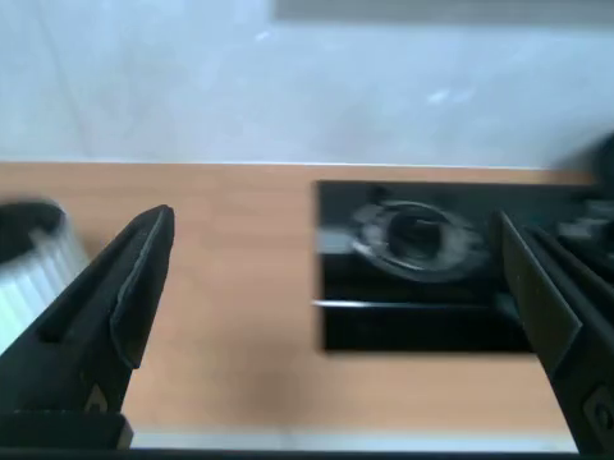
* **measured depth of pixel (598,263) (cm):** 70.2
* **range delta pixel (349,318) minus pixel (333,391) (cm):** 8.6
* **3D dist pixel (333,391) to pixel (598,263) (cm):** 51.4
* **true distance pixel (349,318) to pixel (267,281) (cm):** 13.9
* **straight-line distance pixel (385,84) to pixel (320,63) (cm):** 13.7
* **pixel (320,63) distance to camera (cm):** 78.9
